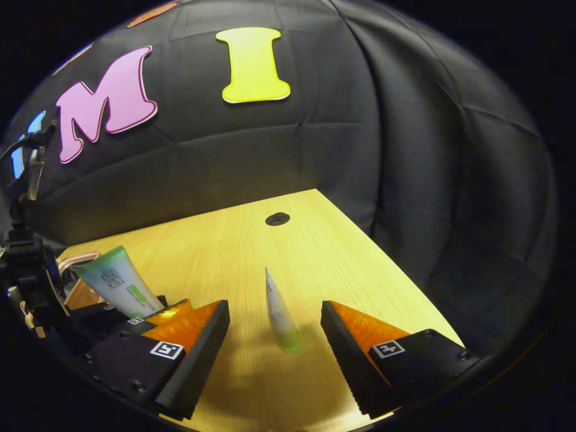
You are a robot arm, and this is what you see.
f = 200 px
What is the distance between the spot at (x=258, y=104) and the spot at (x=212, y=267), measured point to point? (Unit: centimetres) 41.2 centimetres
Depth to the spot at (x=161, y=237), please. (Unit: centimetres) 41.8 centimetres
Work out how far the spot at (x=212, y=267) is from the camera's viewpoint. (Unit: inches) 11.6 inches
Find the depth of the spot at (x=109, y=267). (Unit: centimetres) 11.0 centimetres
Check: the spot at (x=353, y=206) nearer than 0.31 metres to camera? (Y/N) N
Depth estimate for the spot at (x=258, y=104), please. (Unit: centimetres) 37.9 centimetres
